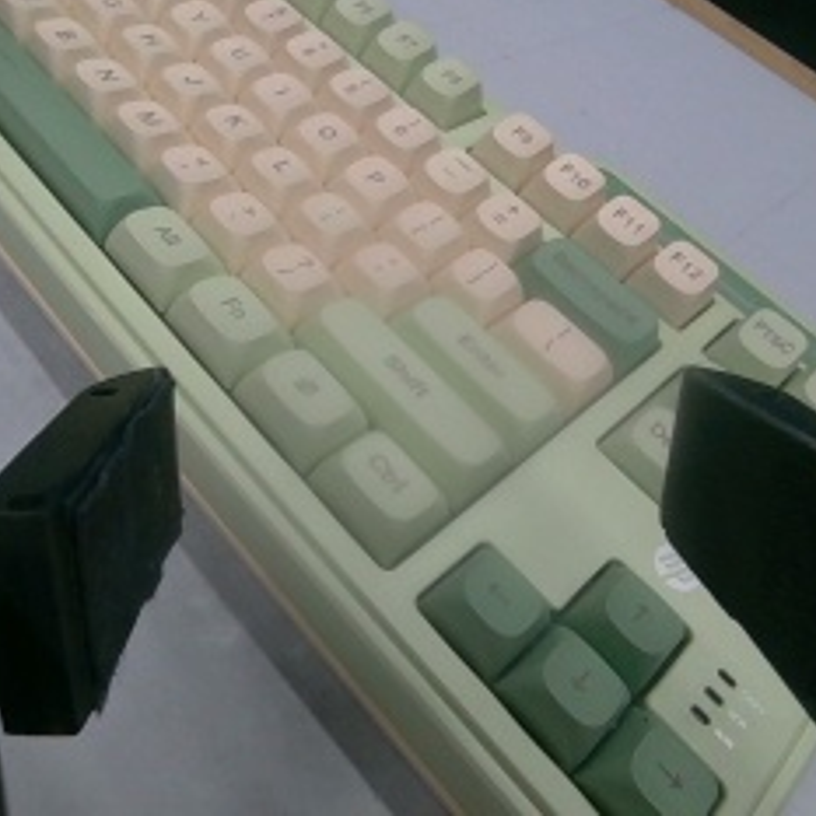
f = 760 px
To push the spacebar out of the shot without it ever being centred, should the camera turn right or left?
Right.

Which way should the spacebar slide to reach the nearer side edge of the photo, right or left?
Left.

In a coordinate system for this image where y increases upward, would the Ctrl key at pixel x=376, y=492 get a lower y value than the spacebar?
Yes.

